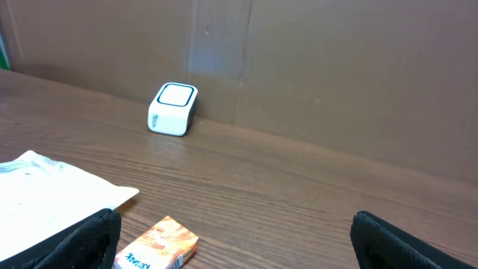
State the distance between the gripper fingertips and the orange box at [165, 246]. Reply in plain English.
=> From the end effector fingertips to the orange box it is 7.9 inches.
